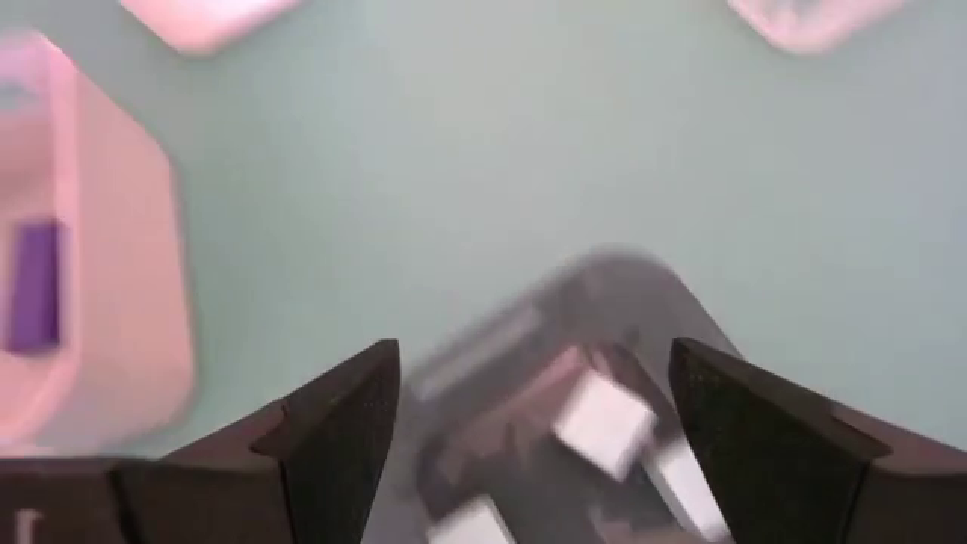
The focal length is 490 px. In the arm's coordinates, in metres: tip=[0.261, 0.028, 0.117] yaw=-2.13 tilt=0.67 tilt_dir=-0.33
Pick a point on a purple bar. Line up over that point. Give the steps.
Purple bar: at (32, 327)
Going straight down, the gripper lands at: (555, 392)
Gap right in the image ≈ -0.276 m
Gap up in the image ≈ 0.032 m
Image right, in the arm's axes = (cos(yaw), sin(yaw)) = (cos(-2.13), sin(-2.13)) = (-0.531, -0.848)
Image up, in the arm's axes = (-sin(yaw), cos(yaw)) = (0.848, -0.531)
Move = gap right × image right + gap up × image up = -0.276 × (-0.531, -0.848) + 0.032 × (0.848, -0.531) = (0.174, 0.217) m
New position = tip + move = (0.261, 0.028) + (0.174, 0.217) = (0.435, 0.245) m
Distance to move = √(0.174² + 0.217²) = 0.278 m
Already lined up (within 0.02 m)? 0.278 ≥ 0.02, so no
